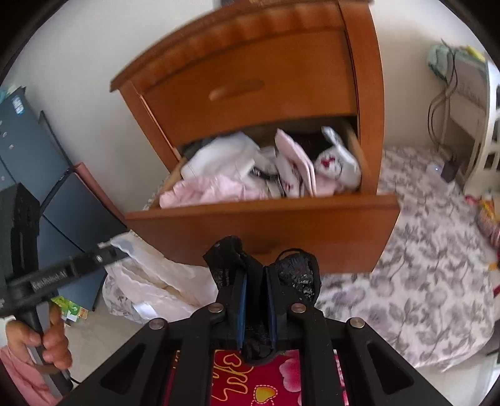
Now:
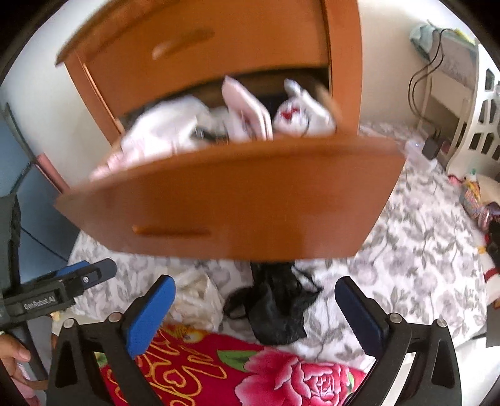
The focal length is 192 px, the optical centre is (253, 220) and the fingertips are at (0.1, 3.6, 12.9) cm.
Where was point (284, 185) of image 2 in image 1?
[324, 224]
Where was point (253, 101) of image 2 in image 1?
[301, 152]
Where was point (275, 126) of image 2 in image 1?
[316, 170]
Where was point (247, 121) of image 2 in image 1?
[295, 166]
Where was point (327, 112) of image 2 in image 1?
[356, 161]
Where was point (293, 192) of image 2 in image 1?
[329, 229]
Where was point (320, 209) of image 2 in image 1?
[346, 241]
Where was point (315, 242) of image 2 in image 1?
[342, 260]
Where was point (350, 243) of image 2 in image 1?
[368, 264]
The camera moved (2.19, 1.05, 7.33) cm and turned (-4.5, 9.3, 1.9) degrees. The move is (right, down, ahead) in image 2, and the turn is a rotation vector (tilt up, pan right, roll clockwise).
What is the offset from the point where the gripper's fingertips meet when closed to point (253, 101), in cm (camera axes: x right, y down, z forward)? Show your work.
Same point in image 1: (301, 152)
Lens distortion: too large to triangulate
Depth by eye: about 16.2 cm
Right of the camera: about 0.0 cm
Down from the camera: about -11.7 cm
From the fingertips = (right, down, depth) - fingertips = (0.0, -11.7, 16.2) - (0.1, 3.6, 12.9) = (-0.1, -15.3, 3.3) cm
Between the fingers? no
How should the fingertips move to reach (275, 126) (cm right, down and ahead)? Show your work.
Same point in image 1: (316, 170)
Lens distortion: too large to triangulate
Depth by eye: about 19.8 cm
Right of the camera: about 2.5 cm
Down from the camera: about -10.6 cm
From the fingertips = (right, down, depth) - fingertips = (2.5, -10.6, 19.8) - (0.1, 3.6, 12.9) = (2.4, -14.2, 6.9) cm
Between the fingers? no
